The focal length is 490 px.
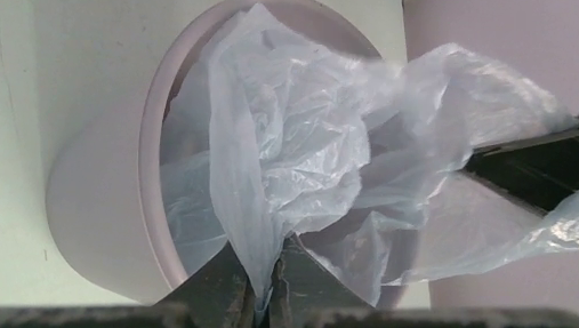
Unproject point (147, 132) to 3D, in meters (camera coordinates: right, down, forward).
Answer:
(-0.074, -0.017, 0.253)

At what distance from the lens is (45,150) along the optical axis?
465mm

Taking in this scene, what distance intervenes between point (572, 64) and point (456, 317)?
0.873m

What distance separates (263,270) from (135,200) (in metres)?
0.179

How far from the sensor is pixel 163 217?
9.89 inches

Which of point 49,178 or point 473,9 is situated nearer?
point 49,178

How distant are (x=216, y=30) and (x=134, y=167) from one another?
0.309ft

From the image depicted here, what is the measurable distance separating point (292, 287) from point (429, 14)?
0.966 meters

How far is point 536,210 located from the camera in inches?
13.21

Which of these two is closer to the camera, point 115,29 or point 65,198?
point 65,198

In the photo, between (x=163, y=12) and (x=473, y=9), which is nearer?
(x=163, y=12)

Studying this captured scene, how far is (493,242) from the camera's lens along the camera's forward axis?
0.329 meters

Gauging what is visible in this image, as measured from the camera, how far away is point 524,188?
0.335 m

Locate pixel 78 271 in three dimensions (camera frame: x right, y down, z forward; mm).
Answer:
(-204, 104, 465)

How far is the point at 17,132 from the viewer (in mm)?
450

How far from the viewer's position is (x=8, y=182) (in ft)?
1.438

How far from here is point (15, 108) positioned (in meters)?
0.451
